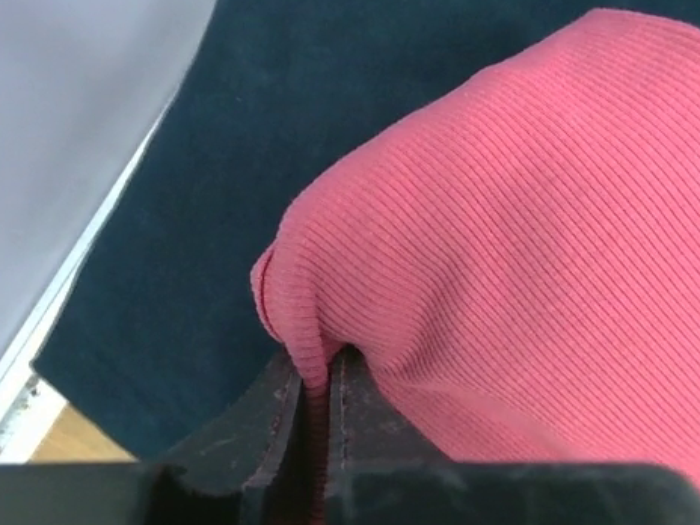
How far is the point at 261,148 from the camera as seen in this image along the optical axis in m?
0.19

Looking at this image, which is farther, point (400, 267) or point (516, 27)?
point (516, 27)

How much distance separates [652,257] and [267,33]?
127mm

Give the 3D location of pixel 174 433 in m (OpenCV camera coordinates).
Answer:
(-0.063, 0.062, 0.209)

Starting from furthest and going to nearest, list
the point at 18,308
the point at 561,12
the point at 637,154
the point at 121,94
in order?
the point at 18,308, the point at 121,94, the point at 561,12, the point at 637,154

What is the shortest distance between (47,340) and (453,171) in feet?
0.55

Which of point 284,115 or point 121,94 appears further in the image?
point 121,94

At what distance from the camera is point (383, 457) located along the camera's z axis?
7.7cm

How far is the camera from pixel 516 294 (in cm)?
12.7

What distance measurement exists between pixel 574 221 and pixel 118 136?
0.633 ft

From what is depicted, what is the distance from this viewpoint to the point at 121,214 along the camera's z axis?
0.20 meters

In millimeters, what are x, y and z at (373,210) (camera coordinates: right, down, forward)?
(5, -11, 126)

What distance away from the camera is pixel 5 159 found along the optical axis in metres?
0.20

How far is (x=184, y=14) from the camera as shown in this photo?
23.6cm

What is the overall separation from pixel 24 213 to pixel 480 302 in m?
0.18

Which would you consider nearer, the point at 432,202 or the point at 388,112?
the point at 432,202

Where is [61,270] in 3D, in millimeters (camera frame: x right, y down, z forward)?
(-126, 4, 256)

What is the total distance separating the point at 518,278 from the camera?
0.13 metres

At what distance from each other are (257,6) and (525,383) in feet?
0.44

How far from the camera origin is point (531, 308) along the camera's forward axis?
0.13 meters

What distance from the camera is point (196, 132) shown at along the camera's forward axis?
0.625 ft

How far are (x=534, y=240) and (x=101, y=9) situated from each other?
16.0 cm

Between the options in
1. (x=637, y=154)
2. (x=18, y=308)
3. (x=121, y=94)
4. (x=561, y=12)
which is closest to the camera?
(x=637, y=154)
